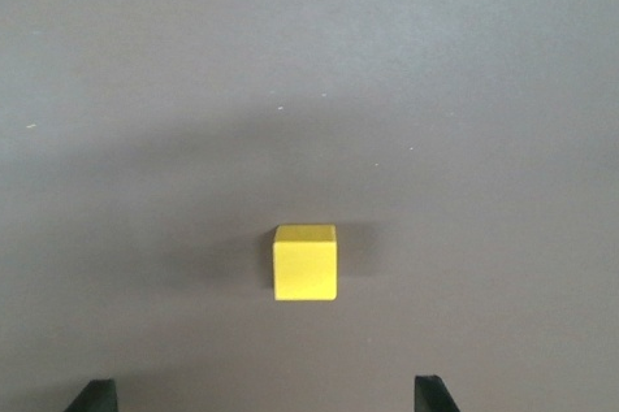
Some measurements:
What's the minimum gripper opening that fits around the yellow block, in meters?
About 0.052 metres, judging by the image.
